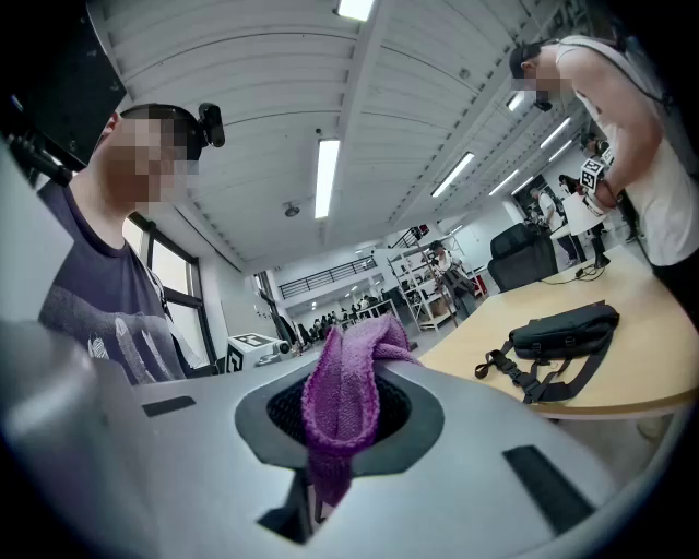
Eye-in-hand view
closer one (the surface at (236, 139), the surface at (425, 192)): surface at (236, 139)
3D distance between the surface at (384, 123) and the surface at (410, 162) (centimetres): 102
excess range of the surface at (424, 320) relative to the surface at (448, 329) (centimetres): 82
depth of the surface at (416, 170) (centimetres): 269
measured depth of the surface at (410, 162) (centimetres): 243
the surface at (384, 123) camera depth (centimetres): 162
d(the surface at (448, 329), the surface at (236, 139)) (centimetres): 423
